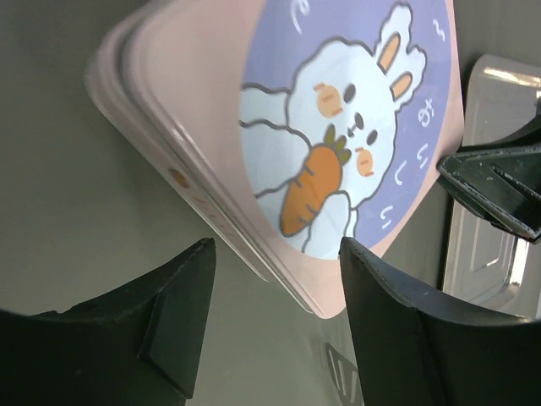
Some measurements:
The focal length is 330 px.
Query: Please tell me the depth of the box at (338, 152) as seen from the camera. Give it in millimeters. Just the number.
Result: 164
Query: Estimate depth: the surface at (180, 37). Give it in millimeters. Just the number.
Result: 108
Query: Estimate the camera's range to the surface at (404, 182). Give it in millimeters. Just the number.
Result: 197
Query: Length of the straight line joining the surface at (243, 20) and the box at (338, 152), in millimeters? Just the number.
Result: 74
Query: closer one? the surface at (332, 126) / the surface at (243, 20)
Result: surface at (243, 20)
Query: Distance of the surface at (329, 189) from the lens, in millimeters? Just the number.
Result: 166
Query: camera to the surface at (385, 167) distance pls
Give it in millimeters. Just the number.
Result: 186
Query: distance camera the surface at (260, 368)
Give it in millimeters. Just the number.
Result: 250
